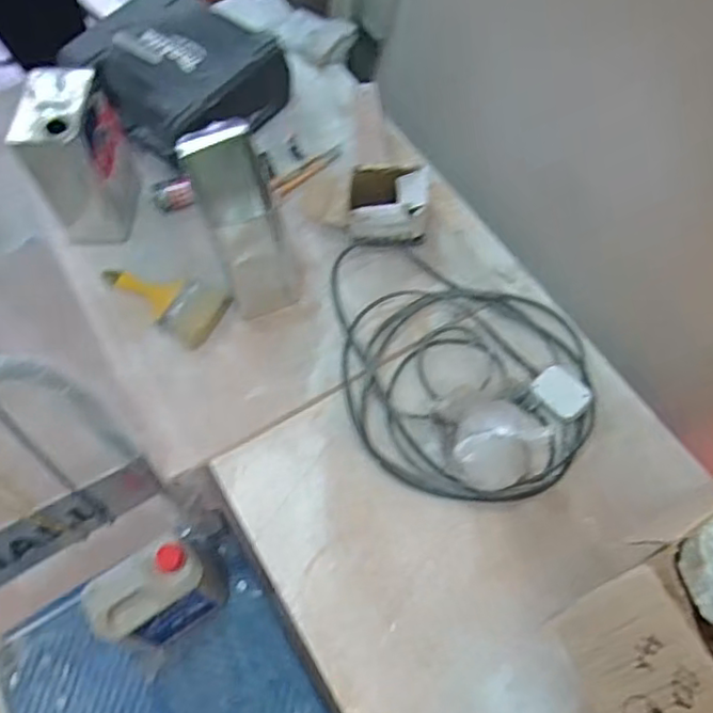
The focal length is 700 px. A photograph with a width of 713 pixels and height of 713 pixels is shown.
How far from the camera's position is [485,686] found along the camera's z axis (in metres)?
0.87

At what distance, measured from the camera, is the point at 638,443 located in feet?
3.32

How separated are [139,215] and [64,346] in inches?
21.00

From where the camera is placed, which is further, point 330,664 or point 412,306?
point 412,306

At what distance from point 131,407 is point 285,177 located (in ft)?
1.51

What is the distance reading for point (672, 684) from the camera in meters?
0.63

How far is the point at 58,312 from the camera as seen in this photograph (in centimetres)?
162.5

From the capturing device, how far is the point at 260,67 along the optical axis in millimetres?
1147

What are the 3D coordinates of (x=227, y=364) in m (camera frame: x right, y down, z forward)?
(-0.201, 0.012, 1.087)

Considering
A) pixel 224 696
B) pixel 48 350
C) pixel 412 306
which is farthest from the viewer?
pixel 48 350

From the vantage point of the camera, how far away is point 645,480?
38.90 inches

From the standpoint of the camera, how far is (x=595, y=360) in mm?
1065

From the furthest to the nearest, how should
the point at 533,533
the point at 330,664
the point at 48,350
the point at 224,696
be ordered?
1. the point at 48,350
2. the point at 224,696
3. the point at 533,533
4. the point at 330,664

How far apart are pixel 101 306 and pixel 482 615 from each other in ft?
2.38

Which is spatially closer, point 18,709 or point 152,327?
point 152,327

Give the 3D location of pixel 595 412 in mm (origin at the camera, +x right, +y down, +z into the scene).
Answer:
(354, 83, 1036)

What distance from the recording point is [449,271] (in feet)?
3.71

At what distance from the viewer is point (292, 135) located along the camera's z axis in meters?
1.23

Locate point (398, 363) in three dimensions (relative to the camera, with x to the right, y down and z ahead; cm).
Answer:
(6.4, 1.1, 106.4)

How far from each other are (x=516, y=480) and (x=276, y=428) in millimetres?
359

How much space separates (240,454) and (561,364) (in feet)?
1.65

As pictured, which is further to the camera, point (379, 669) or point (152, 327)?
point (152, 327)

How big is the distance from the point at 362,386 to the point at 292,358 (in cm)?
11.9
